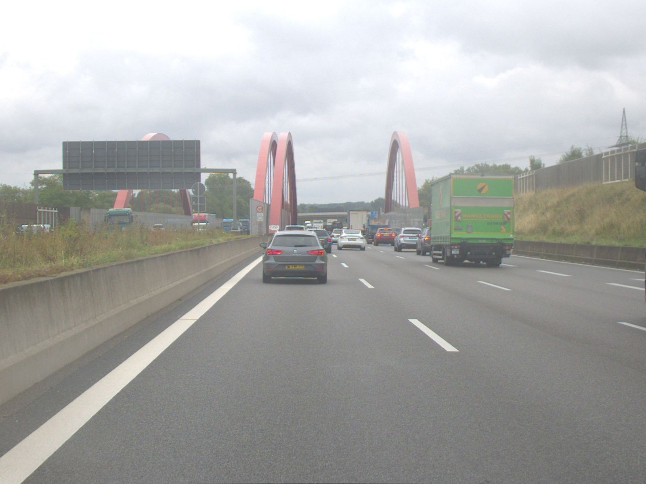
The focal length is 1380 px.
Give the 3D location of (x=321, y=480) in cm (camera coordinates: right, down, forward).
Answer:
(-1, 142, 832)

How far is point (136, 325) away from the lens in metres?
19.6

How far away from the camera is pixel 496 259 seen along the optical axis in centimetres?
5721

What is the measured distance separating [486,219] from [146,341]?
37580mm

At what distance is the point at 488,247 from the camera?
2158 inches

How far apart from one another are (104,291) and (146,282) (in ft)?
14.6

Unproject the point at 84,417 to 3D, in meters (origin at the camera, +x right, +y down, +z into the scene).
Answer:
(-1.87, 1.37, 10.84)

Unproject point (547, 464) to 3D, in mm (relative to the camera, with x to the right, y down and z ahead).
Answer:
(1476, 1452, 9109)

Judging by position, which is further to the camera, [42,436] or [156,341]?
[156,341]

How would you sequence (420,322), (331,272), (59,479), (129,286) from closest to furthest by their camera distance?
(59,479)
(129,286)
(420,322)
(331,272)

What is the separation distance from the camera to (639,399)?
12.7m

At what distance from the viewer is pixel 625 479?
8.57 m

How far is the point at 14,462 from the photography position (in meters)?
8.78

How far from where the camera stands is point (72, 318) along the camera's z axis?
584 inches

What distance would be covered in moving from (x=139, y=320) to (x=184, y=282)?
26.4 ft

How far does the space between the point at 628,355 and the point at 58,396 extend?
7864 millimetres

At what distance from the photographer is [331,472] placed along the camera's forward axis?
8626mm

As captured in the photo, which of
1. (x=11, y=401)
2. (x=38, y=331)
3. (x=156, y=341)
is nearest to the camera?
(x=11, y=401)

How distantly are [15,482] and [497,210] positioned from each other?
1866 inches

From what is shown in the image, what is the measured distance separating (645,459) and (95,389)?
514cm

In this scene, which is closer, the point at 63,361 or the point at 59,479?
the point at 59,479

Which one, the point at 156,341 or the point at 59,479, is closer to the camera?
the point at 59,479

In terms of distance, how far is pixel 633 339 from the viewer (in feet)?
64.4
